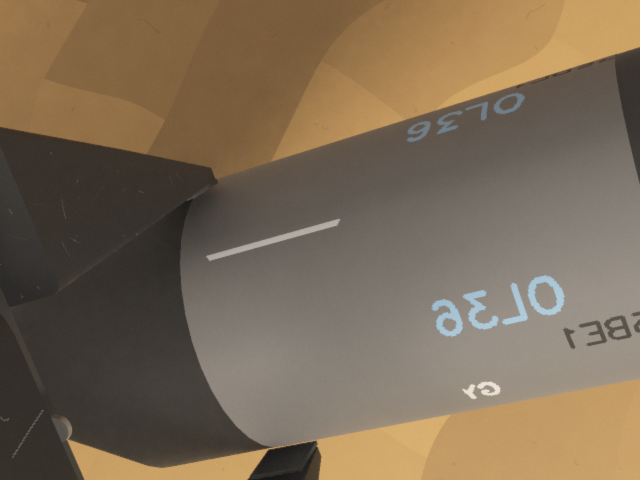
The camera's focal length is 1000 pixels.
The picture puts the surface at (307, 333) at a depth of 23.4 centimetres.
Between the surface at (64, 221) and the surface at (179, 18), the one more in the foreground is the surface at (64, 221).
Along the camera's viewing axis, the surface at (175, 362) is 24.7 centimetres out.
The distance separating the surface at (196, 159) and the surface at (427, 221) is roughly 16.2 centimetres.
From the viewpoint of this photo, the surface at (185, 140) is 36.7 centimetres away.
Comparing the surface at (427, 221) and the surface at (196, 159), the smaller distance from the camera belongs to the surface at (427, 221).
